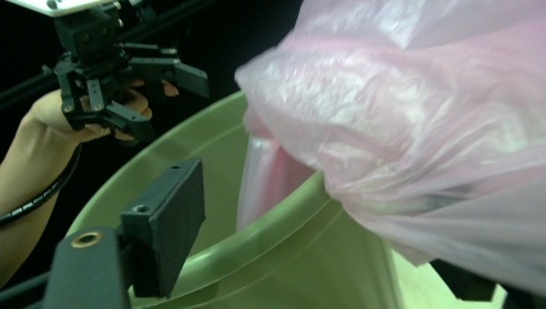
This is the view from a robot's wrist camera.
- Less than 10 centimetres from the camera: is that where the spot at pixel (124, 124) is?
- Nope
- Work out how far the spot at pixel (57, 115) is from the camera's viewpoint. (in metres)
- I'd estimate 0.275 metres.
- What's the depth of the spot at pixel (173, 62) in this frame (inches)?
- Close to 10.7 inches.
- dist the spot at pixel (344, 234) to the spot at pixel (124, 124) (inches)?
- ~7.1 inches
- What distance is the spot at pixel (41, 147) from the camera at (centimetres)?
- 30.9 centimetres, roughly.
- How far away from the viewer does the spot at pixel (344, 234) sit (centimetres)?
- It's about 14.4 centimetres away.
